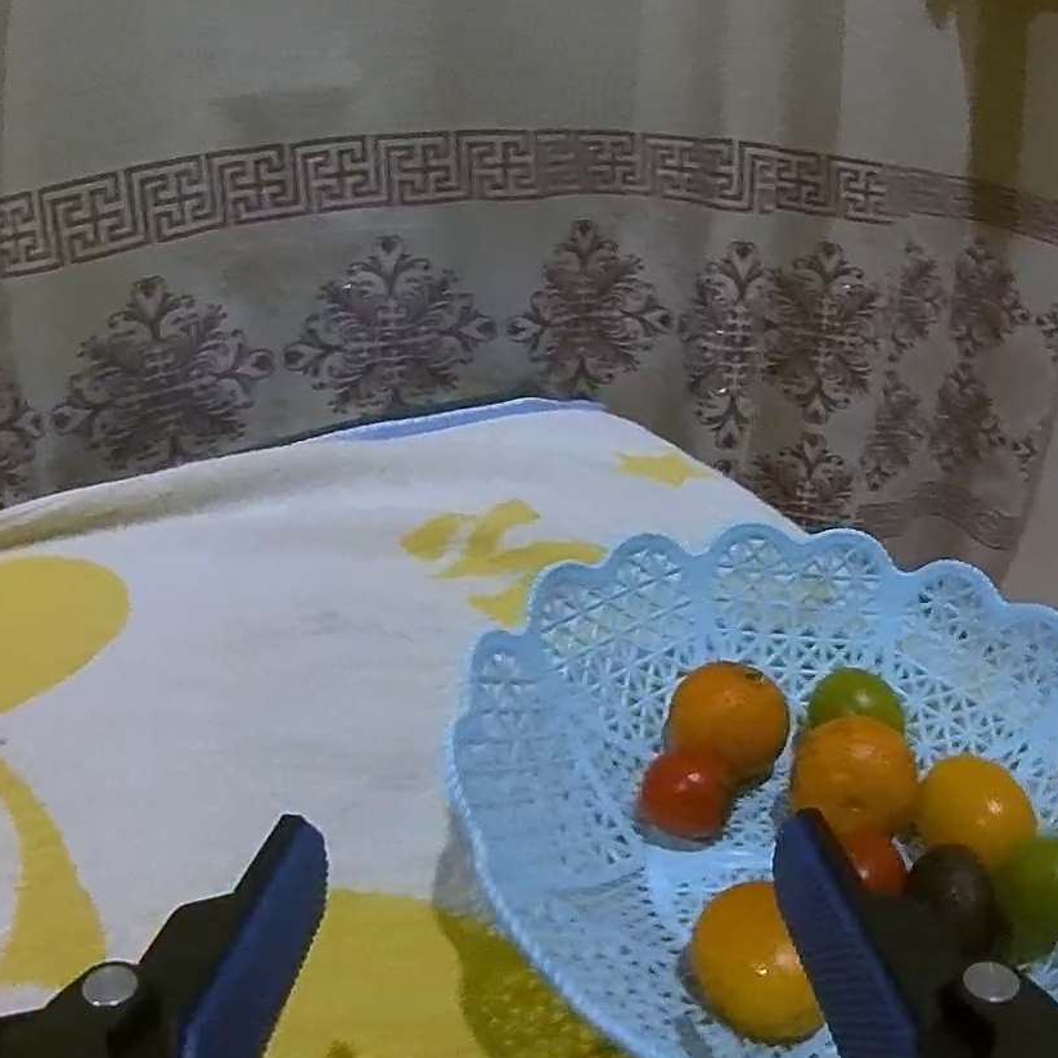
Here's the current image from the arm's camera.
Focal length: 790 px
The span of the tomato near 683,793 from edge to edge is 0.03 m.
The light blue lattice basket appears at a camera distance of 0.23 m.
